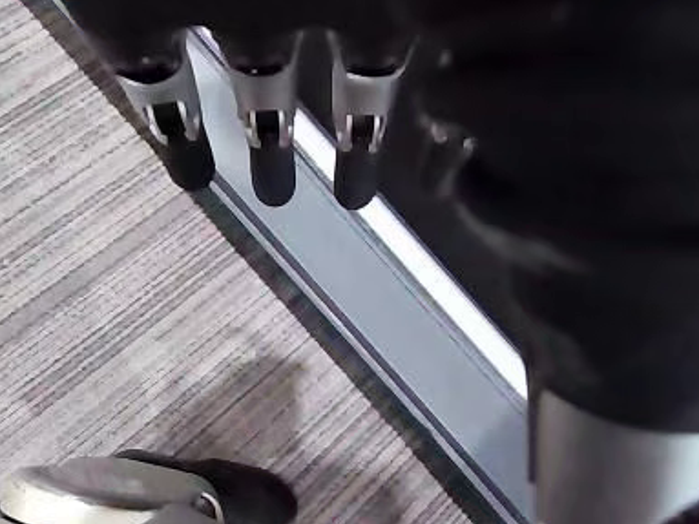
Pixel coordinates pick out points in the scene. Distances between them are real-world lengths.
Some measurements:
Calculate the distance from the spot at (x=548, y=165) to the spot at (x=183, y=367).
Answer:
Roughly 0.531 metres in a straight line.
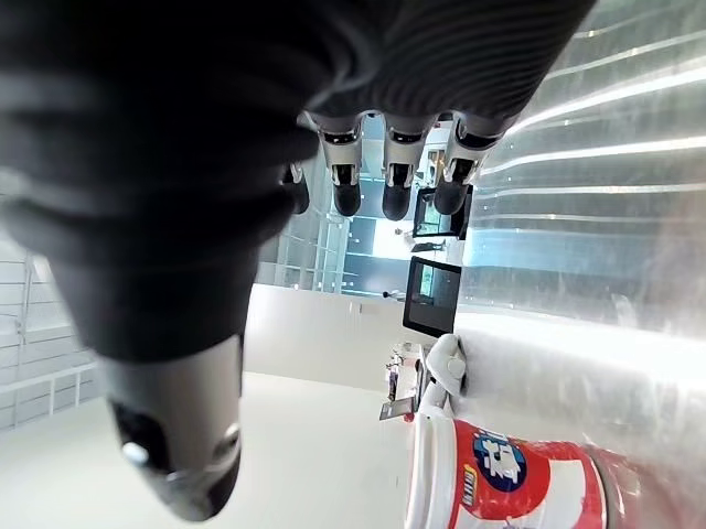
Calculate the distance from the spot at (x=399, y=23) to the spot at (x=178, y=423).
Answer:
Roughly 0.084 metres in a straight line.
